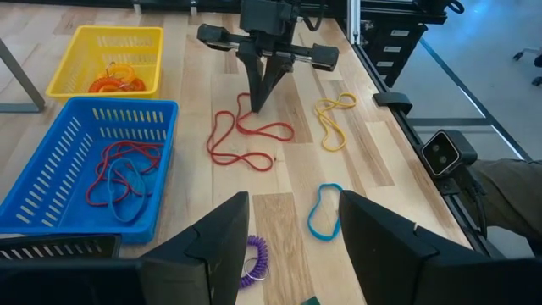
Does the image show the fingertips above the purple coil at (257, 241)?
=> yes
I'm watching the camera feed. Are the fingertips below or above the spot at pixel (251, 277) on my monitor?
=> above
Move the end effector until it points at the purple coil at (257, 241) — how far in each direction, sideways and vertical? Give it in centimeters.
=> 2.6 centimeters to the left and 11.6 centimeters down
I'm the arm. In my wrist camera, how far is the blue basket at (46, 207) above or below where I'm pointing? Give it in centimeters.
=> 7.3 centimeters down
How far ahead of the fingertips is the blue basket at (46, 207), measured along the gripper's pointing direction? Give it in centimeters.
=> approximately 11.6 centimeters
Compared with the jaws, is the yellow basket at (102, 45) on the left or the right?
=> left
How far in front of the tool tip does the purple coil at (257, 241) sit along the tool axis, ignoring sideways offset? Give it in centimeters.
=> approximately 12.6 centimeters
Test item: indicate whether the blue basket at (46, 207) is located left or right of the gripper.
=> left
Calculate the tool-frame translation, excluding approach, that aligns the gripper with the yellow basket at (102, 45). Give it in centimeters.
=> 25.8 centimeters to the left and 7.1 centimeters up
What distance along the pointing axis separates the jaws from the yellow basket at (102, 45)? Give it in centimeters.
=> approximately 32.8 centimeters
